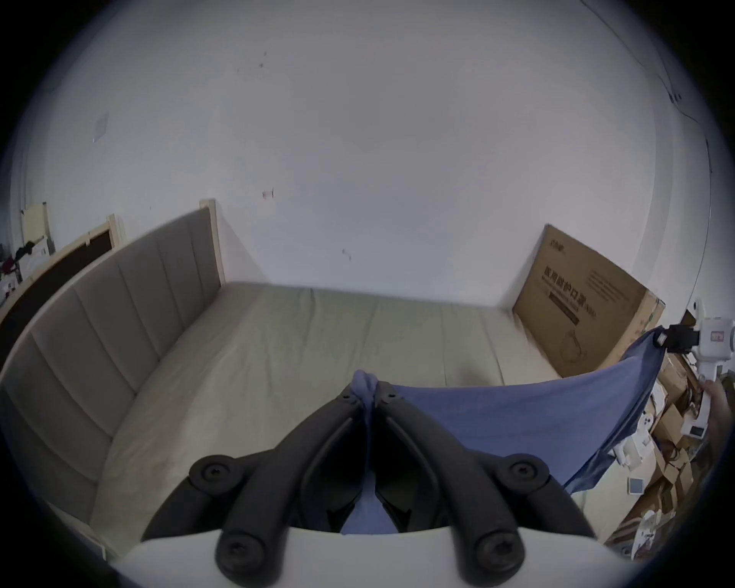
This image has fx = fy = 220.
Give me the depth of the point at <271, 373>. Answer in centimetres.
approximately 53.1 cm

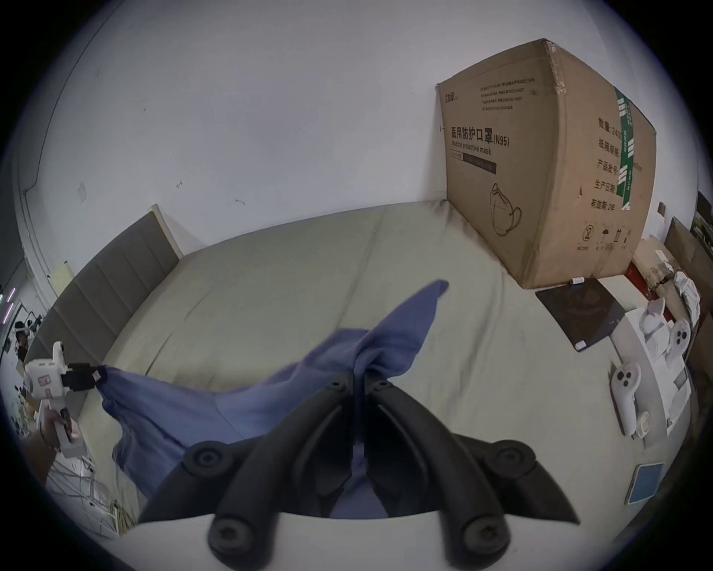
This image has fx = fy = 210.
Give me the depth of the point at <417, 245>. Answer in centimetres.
approximately 55.1 cm

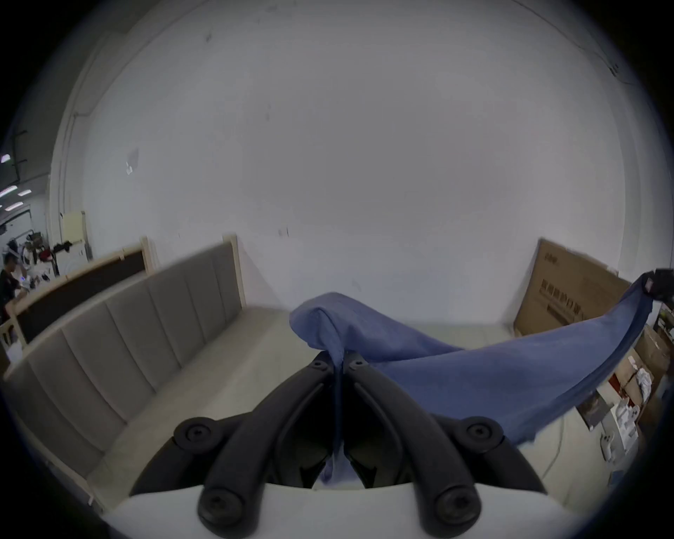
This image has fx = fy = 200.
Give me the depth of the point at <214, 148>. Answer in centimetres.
approximately 75.2 cm

